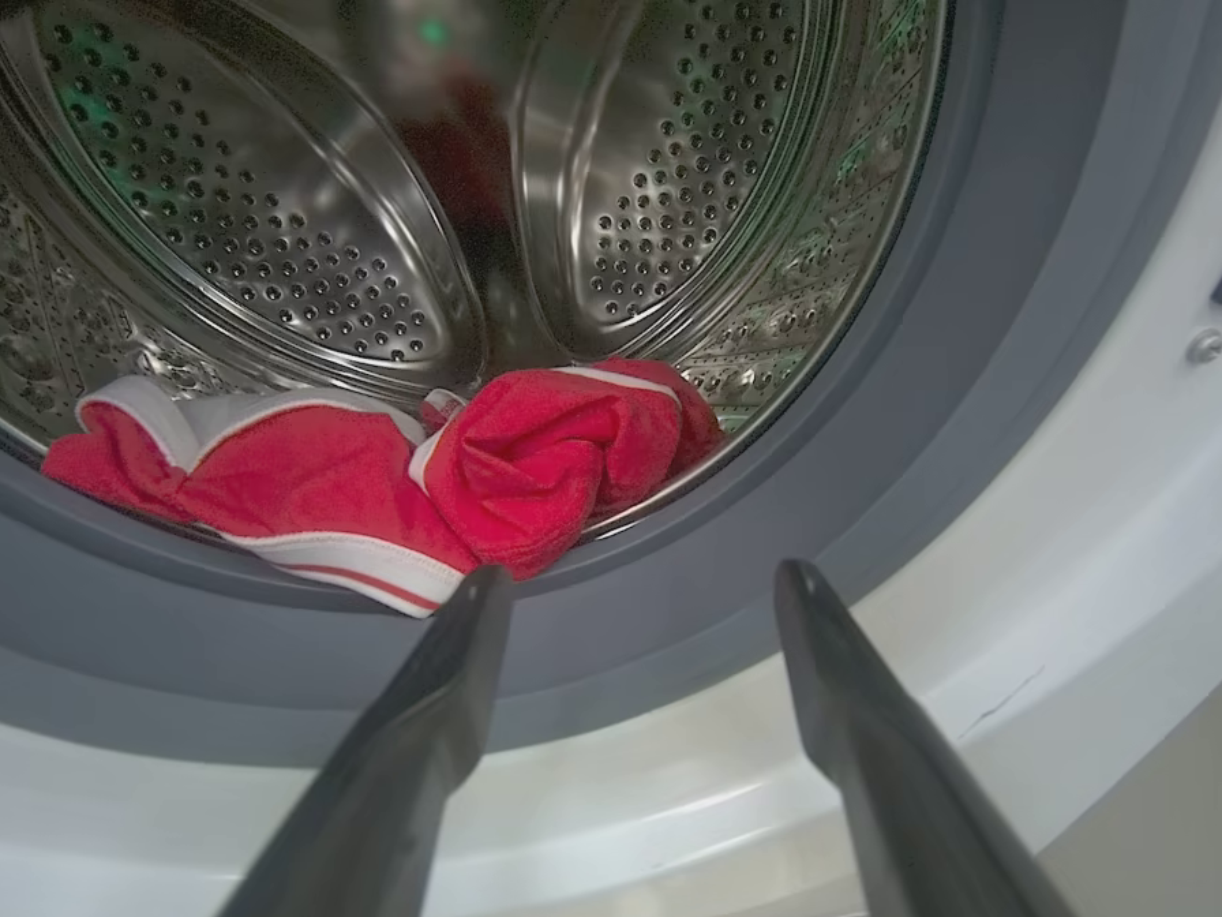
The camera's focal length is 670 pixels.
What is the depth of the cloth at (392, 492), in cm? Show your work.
Real size ≈ 18.9 cm
Endpoints: (109, 502), (662, 483)
Size in pixels = √((662 - 109)² + (502 - 483)²) = 553 px
Distance from the camera = focal length · real size / size in pixels = 670 · 18.9 / 553 = 22.9 cm
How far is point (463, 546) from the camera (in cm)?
24.1
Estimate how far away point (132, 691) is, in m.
0.182
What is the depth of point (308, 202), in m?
0.424
